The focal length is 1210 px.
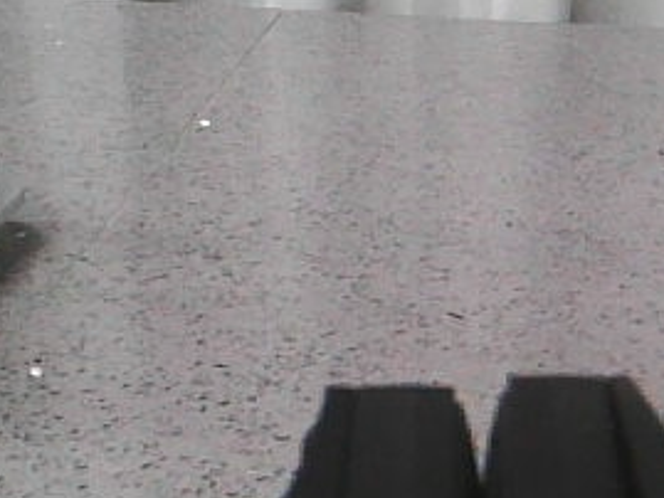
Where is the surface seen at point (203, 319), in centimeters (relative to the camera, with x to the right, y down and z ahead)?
(-3.7, 2.0, 36.8)

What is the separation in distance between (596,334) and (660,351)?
0.77 inches

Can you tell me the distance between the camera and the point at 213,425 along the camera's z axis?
1.043 feet

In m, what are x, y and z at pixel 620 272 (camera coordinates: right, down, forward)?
(0.094, 0.008, 0.393)

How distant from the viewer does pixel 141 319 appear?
1.208 feet

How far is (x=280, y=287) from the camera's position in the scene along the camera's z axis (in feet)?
1.269

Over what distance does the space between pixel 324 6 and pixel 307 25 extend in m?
0.047

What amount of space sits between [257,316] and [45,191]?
128 mm

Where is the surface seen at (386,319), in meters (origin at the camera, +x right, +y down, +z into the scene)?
(0.016, 0.021, 0.366)

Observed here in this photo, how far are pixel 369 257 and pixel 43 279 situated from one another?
10.2cm

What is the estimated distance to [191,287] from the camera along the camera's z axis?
1.271 feet

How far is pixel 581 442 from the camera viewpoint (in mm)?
98

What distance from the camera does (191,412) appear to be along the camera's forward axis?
1.059ft

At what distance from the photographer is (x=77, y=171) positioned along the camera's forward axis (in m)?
0.475

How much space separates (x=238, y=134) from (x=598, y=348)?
21.4cm

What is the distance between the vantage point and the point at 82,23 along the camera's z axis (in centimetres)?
67.5

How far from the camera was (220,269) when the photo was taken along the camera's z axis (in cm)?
39.8

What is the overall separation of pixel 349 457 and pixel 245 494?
0.202 m
